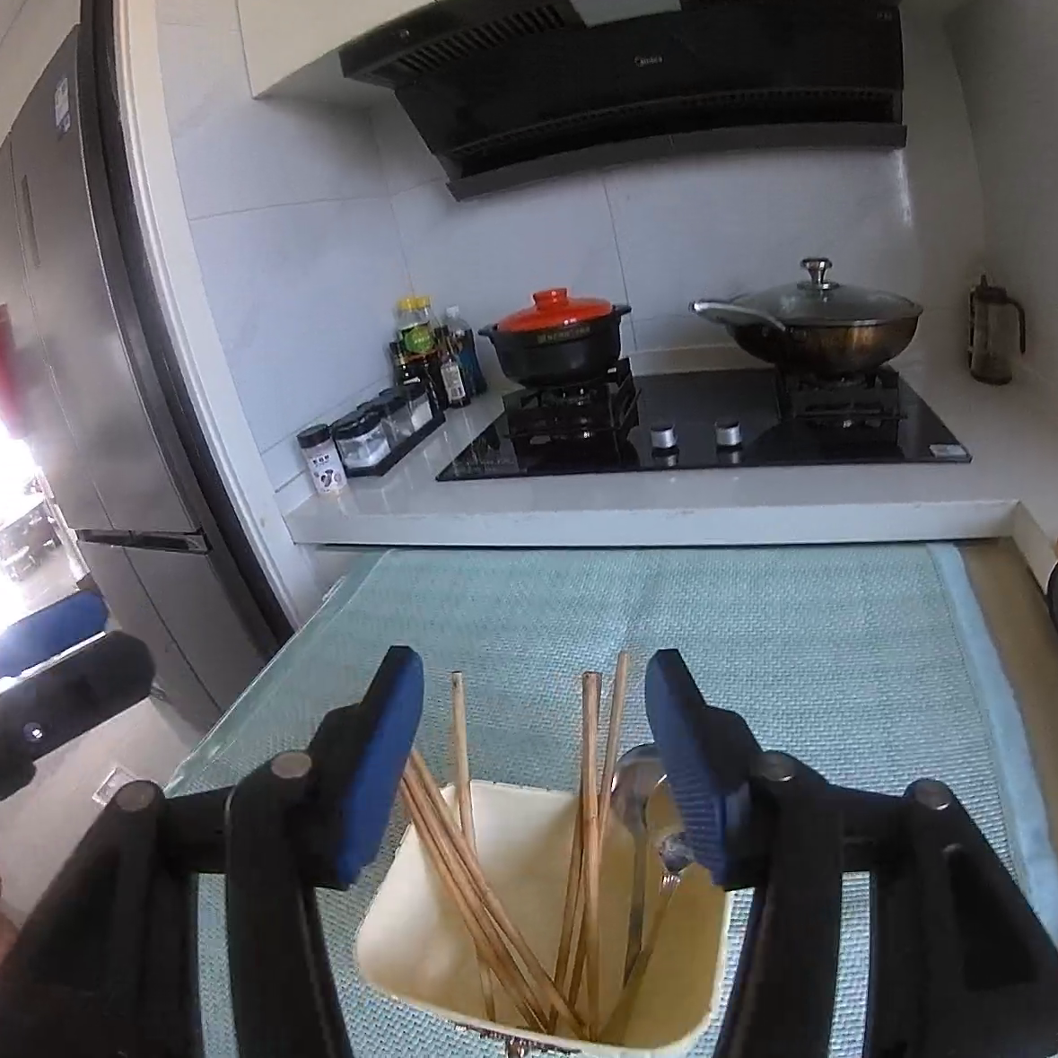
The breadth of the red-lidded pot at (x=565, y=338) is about 19.8 cm.
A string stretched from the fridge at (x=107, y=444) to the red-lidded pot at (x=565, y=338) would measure 91.2 cm.
